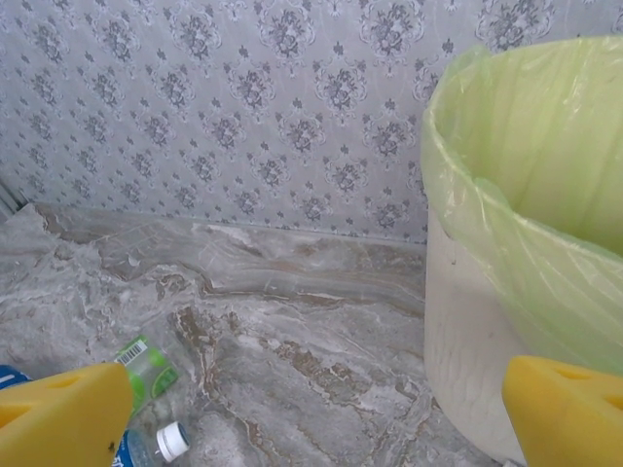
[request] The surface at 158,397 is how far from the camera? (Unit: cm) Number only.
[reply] 44.1
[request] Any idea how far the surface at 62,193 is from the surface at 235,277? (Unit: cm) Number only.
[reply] 45.0
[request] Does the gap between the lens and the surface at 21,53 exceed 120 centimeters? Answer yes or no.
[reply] no
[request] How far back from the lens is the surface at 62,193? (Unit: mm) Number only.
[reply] 749
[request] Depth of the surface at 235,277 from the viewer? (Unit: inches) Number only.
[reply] 22.1
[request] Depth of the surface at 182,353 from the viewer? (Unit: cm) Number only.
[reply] 48.0
